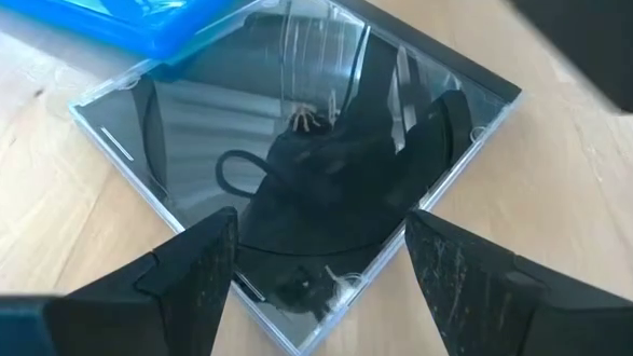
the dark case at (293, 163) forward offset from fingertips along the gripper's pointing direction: 2.3 inches.
